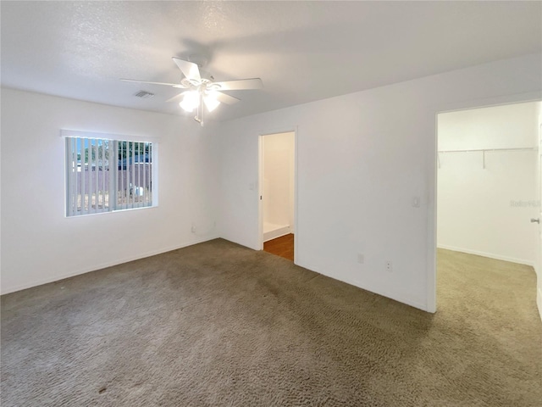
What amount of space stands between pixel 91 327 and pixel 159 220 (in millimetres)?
2214

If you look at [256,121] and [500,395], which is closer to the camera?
[500,395]

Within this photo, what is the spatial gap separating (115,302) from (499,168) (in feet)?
19.4

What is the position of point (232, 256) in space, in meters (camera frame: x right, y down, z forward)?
(-0.67, 0.92, 4.14)

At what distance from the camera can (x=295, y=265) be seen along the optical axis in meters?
3.74

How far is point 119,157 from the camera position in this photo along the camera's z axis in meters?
3.79

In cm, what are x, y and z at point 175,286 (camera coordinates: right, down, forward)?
(-124, 107, 308)

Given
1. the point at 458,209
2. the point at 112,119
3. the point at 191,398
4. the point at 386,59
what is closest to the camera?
the point at 191,398

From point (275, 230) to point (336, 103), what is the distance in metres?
3.05

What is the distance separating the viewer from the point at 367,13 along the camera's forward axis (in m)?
1.47

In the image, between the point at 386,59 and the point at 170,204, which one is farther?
the point at 170,204

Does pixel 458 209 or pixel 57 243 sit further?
pixel 458 209

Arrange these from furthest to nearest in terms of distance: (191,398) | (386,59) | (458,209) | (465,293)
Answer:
1. (458,209)
2. (465,293)
3. (386,59)
4. (191,398)

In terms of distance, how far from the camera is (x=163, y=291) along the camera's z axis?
2.95 m

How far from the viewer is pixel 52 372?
176 cm

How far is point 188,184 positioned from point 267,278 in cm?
249

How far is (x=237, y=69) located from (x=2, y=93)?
9.36 feet

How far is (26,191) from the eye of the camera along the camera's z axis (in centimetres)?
299

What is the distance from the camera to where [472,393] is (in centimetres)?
158

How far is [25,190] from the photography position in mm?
2990

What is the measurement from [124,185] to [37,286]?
5.62 ft

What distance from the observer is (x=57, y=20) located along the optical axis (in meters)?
1.56

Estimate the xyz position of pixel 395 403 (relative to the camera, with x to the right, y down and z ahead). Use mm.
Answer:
(797, 1272, 1518)
